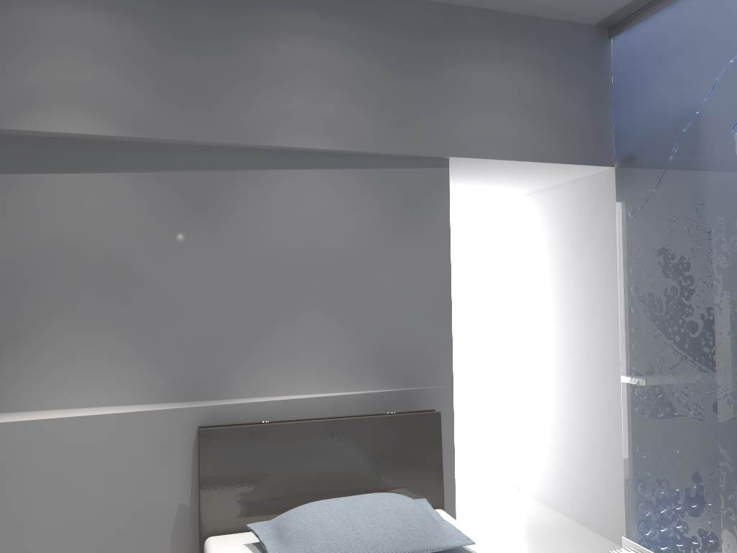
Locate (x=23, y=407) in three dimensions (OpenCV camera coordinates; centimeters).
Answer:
(-136, 52, 252)

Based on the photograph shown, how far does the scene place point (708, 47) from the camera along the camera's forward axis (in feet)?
9.07

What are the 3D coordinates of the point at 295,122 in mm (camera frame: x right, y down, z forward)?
(-324, -681, 2829)

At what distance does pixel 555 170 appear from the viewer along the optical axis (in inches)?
135

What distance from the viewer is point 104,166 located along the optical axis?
264cm

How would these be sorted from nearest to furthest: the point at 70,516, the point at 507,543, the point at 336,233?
the point at 70,516 < the point at 336,233 < the point at 507,543

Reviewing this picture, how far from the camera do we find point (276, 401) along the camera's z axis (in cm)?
272

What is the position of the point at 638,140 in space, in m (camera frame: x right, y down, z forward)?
(1.35, -0.68, 3.18)

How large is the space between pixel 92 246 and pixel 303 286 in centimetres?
89

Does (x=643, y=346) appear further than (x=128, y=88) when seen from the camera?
Yes

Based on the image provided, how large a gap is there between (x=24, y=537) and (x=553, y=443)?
2.90 m

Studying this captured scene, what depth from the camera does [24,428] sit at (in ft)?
7.66

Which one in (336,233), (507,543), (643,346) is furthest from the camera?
(507,543)

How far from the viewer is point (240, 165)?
2.80 meters

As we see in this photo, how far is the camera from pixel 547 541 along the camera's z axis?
11.3ft

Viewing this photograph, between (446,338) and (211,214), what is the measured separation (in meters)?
1.23

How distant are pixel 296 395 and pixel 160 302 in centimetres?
71

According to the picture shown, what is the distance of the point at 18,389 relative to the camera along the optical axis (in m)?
2.52

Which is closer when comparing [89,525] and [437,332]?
[89,525]

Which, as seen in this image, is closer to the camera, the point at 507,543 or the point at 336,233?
the point at 336,233

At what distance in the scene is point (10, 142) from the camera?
8.35ft

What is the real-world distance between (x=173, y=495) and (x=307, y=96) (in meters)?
1.77

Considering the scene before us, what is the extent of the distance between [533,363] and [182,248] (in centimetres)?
246
